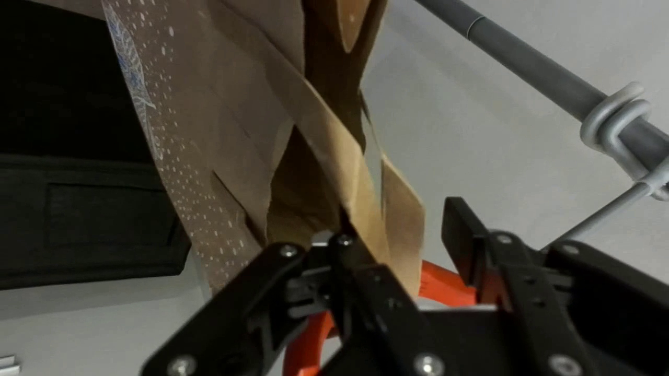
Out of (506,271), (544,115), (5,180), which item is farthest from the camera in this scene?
(5,180)

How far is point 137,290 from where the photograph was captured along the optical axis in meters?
1.275

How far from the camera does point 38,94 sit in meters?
0.880

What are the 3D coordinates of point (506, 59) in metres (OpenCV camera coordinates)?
(0.173, -0.132, 0.390)

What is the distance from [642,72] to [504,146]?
6.59 inches

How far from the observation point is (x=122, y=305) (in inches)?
48.32

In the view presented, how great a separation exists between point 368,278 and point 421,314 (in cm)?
1.8

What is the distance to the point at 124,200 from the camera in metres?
1.012

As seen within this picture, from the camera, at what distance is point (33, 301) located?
43.94 inches

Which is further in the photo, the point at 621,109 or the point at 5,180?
the point at 5,180

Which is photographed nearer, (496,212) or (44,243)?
(496,212)

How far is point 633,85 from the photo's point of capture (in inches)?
12.06

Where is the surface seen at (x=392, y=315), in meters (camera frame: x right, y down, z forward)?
(0.012, 0.028, 0.084)

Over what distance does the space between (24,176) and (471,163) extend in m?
0.937

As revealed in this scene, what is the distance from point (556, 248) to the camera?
121mm

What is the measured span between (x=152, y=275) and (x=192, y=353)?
1312 mm

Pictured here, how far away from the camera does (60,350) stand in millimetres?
1077

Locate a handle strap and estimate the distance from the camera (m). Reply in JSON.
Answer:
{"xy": [405, 230], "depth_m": 0.156}
